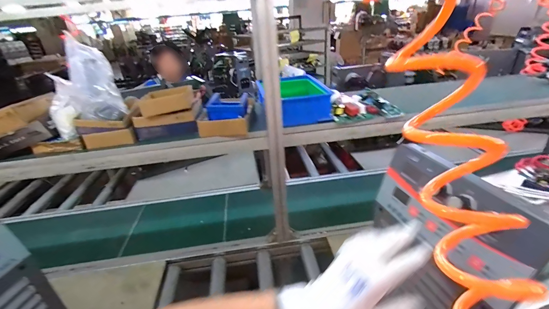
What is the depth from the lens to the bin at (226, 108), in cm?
78.2
